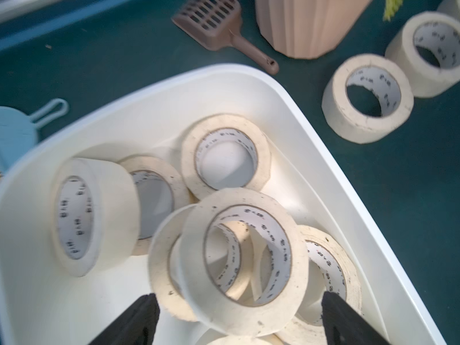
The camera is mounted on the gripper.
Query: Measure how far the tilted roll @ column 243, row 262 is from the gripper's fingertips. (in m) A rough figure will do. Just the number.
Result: 0.13
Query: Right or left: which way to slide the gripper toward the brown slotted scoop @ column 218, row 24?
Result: left
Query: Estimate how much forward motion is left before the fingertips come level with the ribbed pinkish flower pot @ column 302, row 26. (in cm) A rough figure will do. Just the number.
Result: 25
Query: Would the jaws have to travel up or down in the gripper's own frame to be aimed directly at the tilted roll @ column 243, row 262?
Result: down
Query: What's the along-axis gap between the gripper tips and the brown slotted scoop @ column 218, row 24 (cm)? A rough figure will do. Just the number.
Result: 31
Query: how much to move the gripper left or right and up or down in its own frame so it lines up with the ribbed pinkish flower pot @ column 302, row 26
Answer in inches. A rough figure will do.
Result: right: 3; up: 6
